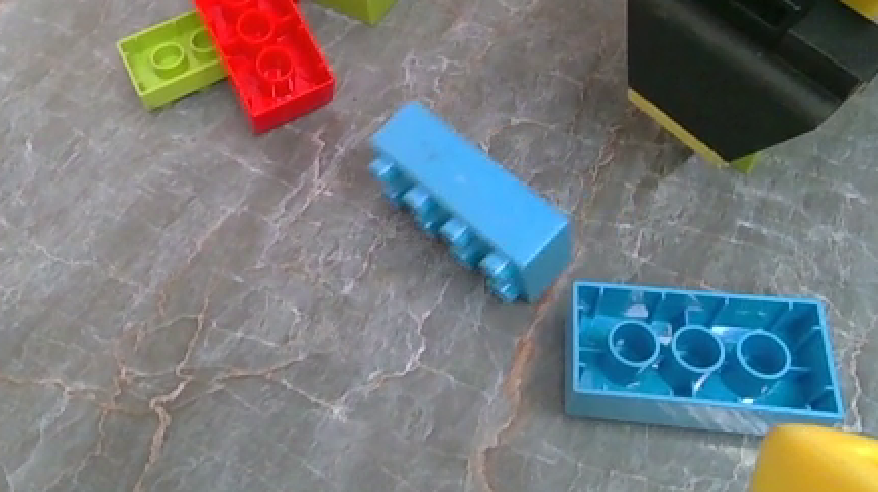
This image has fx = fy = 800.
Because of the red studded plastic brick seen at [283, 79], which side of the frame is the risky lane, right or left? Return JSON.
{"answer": "left"}
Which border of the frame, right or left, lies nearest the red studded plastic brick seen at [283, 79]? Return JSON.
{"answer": "left"}
